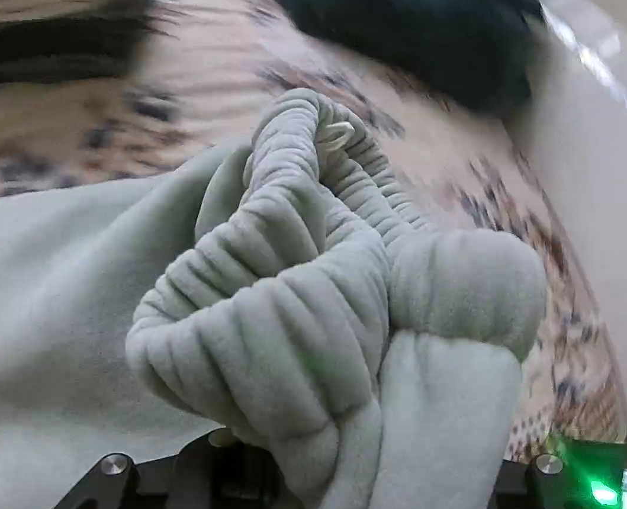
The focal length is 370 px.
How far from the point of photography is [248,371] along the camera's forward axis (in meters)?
0.062

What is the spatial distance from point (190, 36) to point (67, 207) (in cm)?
46.4

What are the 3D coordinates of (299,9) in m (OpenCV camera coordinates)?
(-0.035, -0.497, 0.601)

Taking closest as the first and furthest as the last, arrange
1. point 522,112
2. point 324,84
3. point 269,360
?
1. point 269,360
2. point 324,84
3. point 522,112

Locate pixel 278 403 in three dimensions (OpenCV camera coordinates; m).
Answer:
(-0.007, 0.027, 0.062)

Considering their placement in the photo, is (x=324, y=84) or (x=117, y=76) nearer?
(x=117, y=76)

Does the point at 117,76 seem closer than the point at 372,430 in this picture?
No

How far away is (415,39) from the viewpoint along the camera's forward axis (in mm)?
605

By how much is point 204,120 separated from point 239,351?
0.400 m

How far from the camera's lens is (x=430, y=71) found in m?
0.663

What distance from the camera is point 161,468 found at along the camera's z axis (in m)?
0.075

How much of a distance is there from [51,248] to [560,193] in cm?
90.0

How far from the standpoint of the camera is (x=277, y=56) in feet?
1.736

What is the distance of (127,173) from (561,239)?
0.799 metres

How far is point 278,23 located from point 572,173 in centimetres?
71.9

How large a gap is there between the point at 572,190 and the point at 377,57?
20.82 inches

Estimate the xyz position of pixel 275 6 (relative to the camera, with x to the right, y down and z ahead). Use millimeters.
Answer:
(-88, -536, 635)

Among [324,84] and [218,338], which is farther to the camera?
[324,84]

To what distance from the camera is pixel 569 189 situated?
66.4 cm

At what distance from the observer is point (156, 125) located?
0.366 m

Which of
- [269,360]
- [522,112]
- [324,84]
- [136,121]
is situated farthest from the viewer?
[522,112]

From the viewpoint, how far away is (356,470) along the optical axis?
0.201ft

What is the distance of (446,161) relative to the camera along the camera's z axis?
22.43 inches
